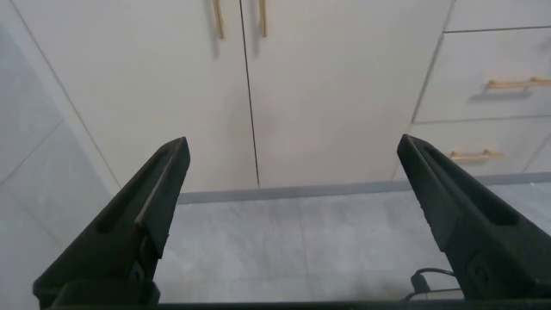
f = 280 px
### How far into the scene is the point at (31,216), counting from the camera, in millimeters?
About 534 millimeters.

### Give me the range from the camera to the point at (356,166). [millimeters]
The point at (356,166) sits about 839 millimeters away.

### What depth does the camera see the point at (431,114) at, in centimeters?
About 72.5 centimeters.

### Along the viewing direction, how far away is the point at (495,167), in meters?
Roughly 0.890 meters.

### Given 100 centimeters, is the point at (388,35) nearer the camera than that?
Yes

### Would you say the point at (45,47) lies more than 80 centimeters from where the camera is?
No

